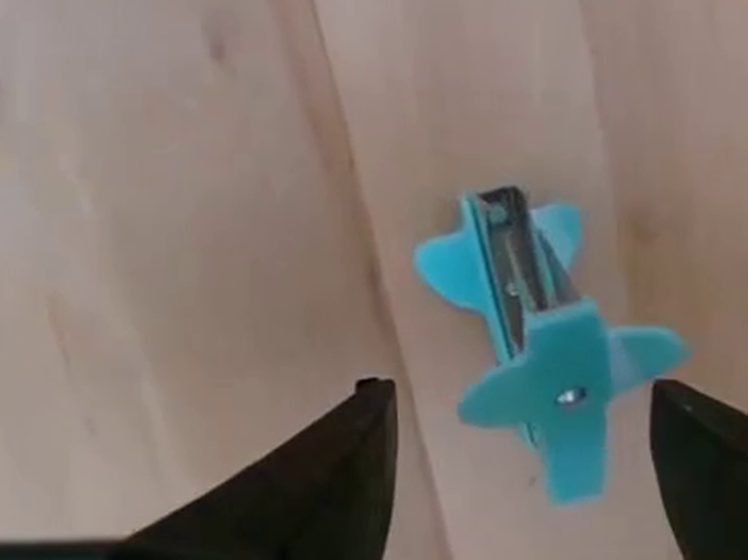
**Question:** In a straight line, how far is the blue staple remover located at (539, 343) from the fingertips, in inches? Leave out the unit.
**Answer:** 1.0

